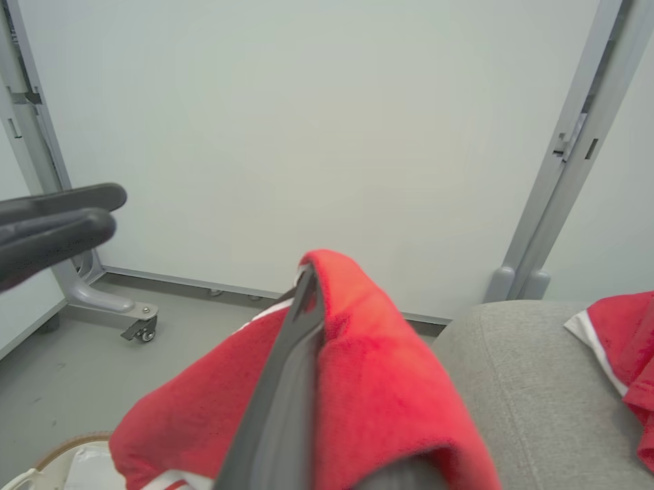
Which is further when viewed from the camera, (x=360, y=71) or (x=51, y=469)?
(x=360, y=71)

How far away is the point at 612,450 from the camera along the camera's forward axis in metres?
0.248

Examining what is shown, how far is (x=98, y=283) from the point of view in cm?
90.3

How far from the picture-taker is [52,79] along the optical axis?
612 millimetres

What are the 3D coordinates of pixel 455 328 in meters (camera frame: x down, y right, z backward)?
(0.109, 0.167, -0.438)

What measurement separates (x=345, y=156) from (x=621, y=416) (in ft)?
1.647

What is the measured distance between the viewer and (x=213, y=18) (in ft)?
1.722

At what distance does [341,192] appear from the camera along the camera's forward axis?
649 millimetres

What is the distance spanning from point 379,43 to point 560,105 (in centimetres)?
30.0

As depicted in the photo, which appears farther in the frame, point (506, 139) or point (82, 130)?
point (82, 130)

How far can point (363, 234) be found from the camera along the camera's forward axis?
68.7cm

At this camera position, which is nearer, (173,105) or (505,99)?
(505,99)

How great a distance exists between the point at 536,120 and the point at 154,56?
655 mm

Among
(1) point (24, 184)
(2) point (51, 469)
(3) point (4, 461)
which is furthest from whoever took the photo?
(1) point (24, 184)

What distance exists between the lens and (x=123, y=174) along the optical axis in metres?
0.697

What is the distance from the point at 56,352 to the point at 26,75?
0.570 m

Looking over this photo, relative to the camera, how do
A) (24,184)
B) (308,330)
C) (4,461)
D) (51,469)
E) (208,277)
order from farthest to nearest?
(208,277) > (24,184) > (4,461) > (51,469) > (308,330)

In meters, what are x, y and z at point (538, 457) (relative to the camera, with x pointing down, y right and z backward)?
(0.168, 0.167, -0.261)

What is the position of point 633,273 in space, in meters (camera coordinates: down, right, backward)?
(0.055, 0.590, -0.640)

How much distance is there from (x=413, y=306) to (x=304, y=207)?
1.096ft

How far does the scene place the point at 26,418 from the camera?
573 mm

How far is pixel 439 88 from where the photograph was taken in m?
0.537

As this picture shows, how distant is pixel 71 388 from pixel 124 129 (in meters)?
0.524
